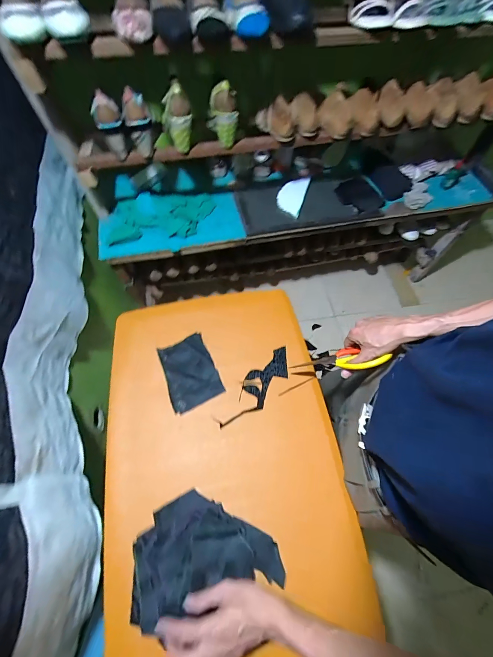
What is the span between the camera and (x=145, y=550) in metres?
0.533

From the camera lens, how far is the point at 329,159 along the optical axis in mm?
1240

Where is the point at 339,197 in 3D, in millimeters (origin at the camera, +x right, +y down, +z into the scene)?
(364, -511, 1126)

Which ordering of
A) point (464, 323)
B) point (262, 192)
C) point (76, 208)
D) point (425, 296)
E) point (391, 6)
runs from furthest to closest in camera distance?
point (425, 296) → point (262, 192) → point (76, 208) → point (391, 6) → point (464, 323)

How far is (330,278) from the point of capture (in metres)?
1.775

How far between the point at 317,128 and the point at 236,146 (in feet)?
0.893

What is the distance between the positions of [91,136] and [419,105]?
1048mm

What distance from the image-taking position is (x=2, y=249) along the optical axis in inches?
22.17

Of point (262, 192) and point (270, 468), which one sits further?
point (262, 192)

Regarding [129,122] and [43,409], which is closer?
[43,409]

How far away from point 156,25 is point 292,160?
693 millimetres

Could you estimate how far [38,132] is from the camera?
2.549ft

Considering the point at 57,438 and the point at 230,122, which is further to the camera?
the point at 230,122

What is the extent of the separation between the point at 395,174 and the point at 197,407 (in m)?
1.276

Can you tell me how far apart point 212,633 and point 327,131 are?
1.246 meters

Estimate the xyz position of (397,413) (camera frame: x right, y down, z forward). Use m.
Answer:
(0.210, 0.119, 0.401)

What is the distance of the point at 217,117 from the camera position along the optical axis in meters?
0.804

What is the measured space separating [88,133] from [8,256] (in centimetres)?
55.0

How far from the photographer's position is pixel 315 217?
1.074 metres

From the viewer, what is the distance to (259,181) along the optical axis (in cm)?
119.3

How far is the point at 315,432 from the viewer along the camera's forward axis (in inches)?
25.31

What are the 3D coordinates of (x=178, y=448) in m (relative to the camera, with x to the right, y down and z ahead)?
(-0.147, 0.257, 0.620)

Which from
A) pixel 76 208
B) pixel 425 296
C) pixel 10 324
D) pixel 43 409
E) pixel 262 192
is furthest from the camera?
pixel 425 296
